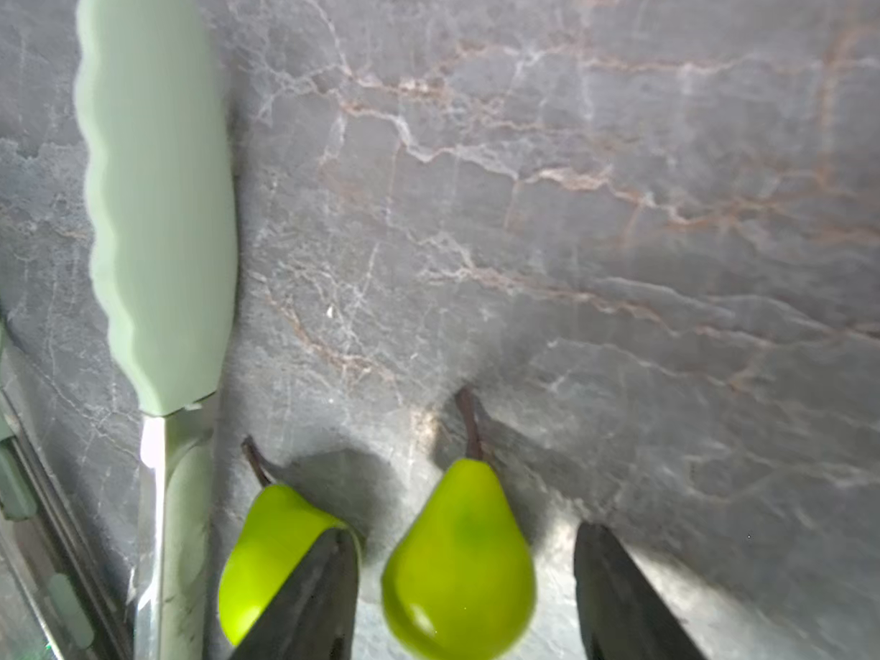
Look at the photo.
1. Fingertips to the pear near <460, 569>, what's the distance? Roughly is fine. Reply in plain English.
6 millimeters away.
